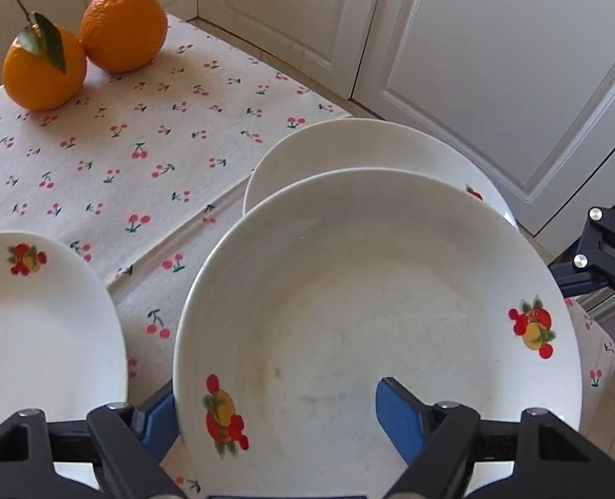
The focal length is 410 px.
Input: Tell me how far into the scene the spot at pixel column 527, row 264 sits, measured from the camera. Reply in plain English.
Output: About 17.0 cm.
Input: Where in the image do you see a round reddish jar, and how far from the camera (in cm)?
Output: This photo doesn't show any round reddish jar.
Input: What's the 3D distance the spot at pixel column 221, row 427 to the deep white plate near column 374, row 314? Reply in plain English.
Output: Just about 7.9 cm.
